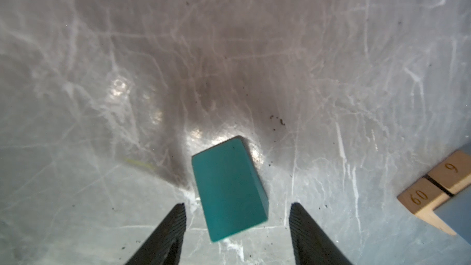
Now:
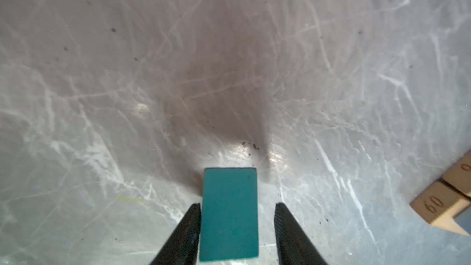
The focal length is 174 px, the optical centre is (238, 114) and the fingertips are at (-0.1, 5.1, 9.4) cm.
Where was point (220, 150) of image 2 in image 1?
[248, 121]
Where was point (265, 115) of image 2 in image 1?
[298, 90]
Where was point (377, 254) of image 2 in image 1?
[359, 243]
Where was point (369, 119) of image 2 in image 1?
[386, 110]
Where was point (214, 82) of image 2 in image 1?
[260, 45]
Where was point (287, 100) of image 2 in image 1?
[322, 78]
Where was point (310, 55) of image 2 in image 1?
[354, 36]
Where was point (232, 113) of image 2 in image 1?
[269, 82]
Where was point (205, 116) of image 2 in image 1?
[242, 81]
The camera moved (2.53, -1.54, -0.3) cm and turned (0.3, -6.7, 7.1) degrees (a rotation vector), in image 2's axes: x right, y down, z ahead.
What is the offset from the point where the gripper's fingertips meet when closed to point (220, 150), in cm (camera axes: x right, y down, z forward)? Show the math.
Same point in image 1: (248, 121)
Lens distortion: small
Corrected for the turn = (248, 121) rotated by (-0.3, 6.7, -7.1) degrees = (269, 119)
Disparity in x = 269 - 220 = 49 px
Pixels from centre = 269 - 238 = 31 px
Depth = (focal length * move right - pixels from centre * move ahead) / disparity = (174 * 2.53 - 31 * (-0.3)) / 49 = (440.22 - (-9.3)) / 49 = 449.52 / 49 = 9.2 cm
Right of the camera = (x - centre x) * depth / focal length = (220 - 238) * 9.2 / 174 = -1.0 cm
Down from the camera = (y - centre y) * depth / focal length = (150 - 114) * 9.2 / 174 = 1.9 cm
From the fingertips = (right, down, depth) - fingertips = (-1.0, 1.9, 9.2) - (-0.1, 5.1, 9.4) = (-0.9, -3.2, -0.2) cm
Between the fingers? no
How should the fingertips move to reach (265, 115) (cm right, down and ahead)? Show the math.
Same point in image 1: (298, 90)
Lens distortion: small
Corrected for the turn = (298, 90) rotated by (-0.3, 6.7, -7.1) degrees = (318, 81)
Disparity in x = 318 - 265 = 53 px
Pixels from centre = 318 - 238 = 80 px
Depth = (focal length * move right - pixels from centre * move ahead) / disparity = (174 * 2.53 - 80 * (-0.3)) / 53 = (440.22 - (-24)) / 53 = 464.22 / 53 = 8.8 cm
Right of the camera = (x - centre x) * depth / focal length = (265 - 238) * 8.8 / 174 = 1.4 cm
Down from the camera = (y - centre y) * depth / focal length = (115 - 114) * 8.8 / 174 = 0.1 cm
From the fingertips = (right, down, depth) - fingertips = (1.4, 0.1, 8.8) - (-0.1, 5.1, 9.4) = (1.5, -5.0, -0.6) cm
Between the fingers? no
